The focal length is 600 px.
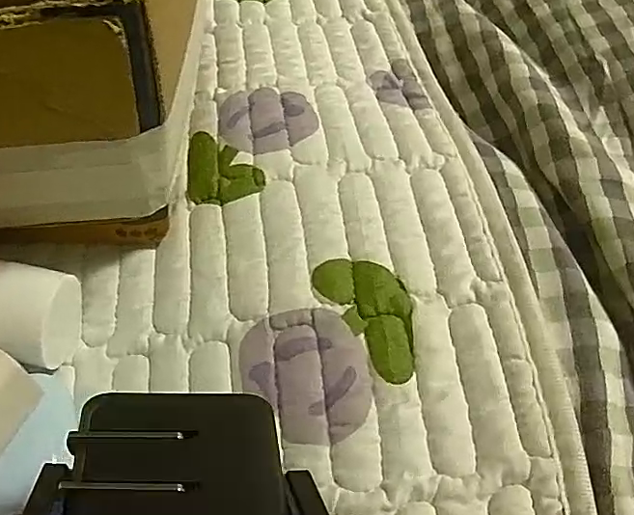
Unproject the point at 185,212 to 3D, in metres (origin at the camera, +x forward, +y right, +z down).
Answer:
(0.231, -0.051, -0.018)

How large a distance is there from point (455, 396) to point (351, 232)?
0.236ft

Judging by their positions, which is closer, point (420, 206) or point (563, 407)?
point (563, 407)

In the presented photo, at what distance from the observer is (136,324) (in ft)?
0.683

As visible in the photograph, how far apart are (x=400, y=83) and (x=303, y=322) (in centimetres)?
14.2

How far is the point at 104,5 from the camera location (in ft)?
0.433

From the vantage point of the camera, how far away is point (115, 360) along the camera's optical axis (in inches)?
7.85

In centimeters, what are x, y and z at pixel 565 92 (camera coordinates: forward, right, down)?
(25.8, 12.0, -7.9)

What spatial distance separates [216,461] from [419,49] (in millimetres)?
257

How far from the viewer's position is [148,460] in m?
0.100

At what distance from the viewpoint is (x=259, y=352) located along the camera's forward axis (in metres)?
0.195

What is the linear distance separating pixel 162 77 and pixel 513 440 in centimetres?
14.8

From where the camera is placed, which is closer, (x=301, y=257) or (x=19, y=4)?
(x=301, y=257)

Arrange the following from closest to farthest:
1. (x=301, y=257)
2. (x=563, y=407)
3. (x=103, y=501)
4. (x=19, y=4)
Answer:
(x=103, y=501) < (x=563, y=407) < (x=301, y=257) < (x=19, y=4)

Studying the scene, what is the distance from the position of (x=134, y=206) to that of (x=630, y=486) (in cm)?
18.3

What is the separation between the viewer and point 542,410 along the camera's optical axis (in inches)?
6.84

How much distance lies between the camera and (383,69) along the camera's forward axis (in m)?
0.287

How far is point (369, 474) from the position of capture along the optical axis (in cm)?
16.7

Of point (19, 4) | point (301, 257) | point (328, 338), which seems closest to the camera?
point (328, 338)

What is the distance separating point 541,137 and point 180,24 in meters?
0.150

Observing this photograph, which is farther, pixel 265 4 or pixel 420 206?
pixel 265 4

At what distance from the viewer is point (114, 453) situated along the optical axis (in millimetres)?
100

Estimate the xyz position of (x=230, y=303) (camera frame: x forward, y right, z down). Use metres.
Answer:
(0.208, -0.031, 0.016)
